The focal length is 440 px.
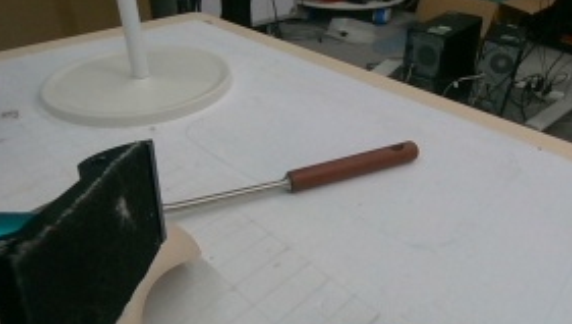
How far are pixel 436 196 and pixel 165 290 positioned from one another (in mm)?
215

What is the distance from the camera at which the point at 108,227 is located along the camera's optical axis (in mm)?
73

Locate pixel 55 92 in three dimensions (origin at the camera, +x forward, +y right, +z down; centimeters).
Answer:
(49.7, -24.8, -7.6)

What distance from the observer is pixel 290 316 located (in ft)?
0.871

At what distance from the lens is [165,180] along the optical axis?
0.381 meters

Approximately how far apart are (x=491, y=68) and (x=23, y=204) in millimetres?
1647

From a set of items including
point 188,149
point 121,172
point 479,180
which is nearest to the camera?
point 121,172

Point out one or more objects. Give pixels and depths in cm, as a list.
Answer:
- spatula handle (351, 168): 37.0 cm

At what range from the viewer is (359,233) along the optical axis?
0.323 m

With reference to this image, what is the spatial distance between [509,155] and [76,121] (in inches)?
16.81

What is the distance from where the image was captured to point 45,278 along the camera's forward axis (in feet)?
0.191

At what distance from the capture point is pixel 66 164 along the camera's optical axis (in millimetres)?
403

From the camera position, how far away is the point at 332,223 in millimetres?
332

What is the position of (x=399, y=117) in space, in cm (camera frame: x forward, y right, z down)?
(46.8, 12.4, -4.8)

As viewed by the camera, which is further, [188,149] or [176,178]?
[188,149]

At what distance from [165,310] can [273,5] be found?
2.454m

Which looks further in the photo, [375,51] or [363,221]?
[375,51]

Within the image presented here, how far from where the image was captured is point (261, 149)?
417 mm
